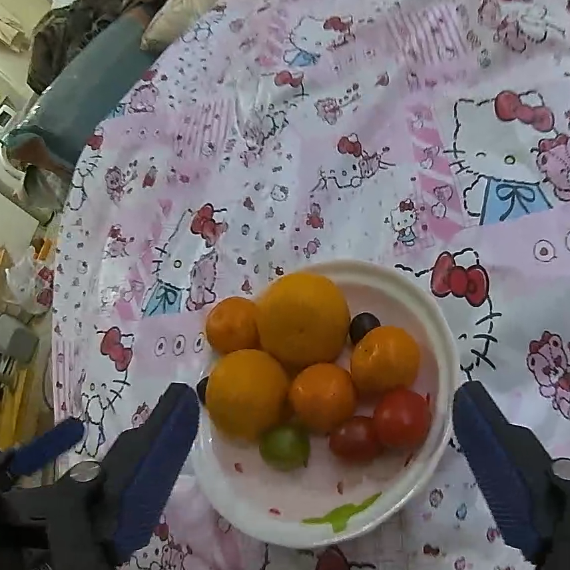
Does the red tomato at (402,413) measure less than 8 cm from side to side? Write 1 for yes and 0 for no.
1
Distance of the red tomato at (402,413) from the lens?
20.8 cm.
